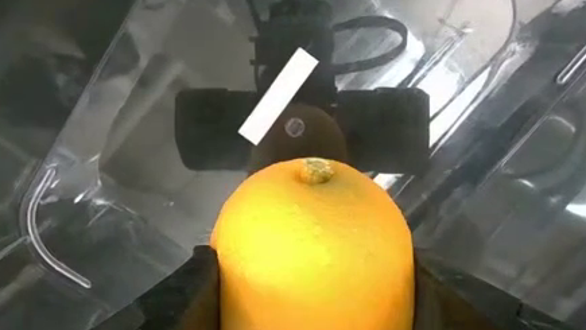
camera depth of the point at (171, 208)	18 centimetres
larger camera distance the point at (311, 329) or the point at (458, 85)	The point at (458, 85)
distance from camera to the point at (142, 283)	19 centimetres
the point at (6, 218) z-depth	18 centimetres
the point at (66, 178) camera distance	18 centimetres
the point at (6, 218) / the point at (403, 151) distance	17 centimetres
the point at (403, 151) camera range	18 centimetres
